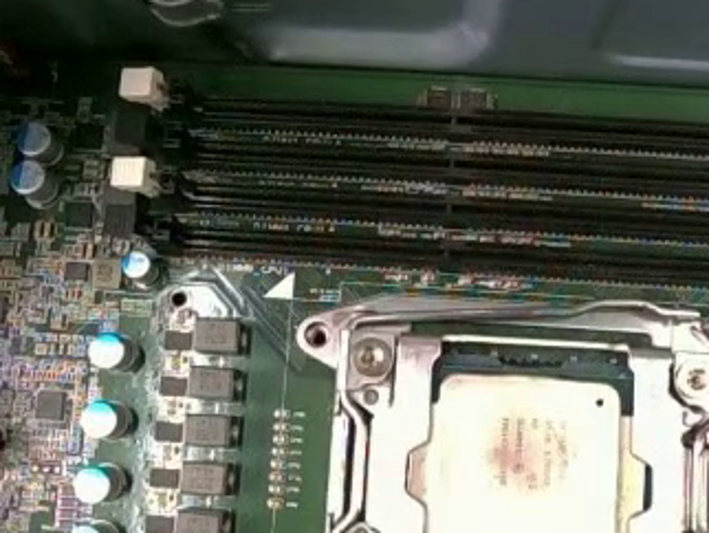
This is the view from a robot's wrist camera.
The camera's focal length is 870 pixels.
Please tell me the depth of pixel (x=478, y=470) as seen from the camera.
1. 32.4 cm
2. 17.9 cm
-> 2.
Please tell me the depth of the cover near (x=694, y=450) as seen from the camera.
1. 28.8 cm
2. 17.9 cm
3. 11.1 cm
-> 2.
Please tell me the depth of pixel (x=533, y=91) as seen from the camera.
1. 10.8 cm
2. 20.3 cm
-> 2.
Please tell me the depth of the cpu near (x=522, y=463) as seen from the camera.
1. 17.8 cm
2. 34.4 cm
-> 1.
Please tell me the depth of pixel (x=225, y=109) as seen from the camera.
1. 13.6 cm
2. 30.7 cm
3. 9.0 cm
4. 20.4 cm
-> 4.
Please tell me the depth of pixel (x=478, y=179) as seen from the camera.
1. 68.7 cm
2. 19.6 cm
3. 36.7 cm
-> 2.
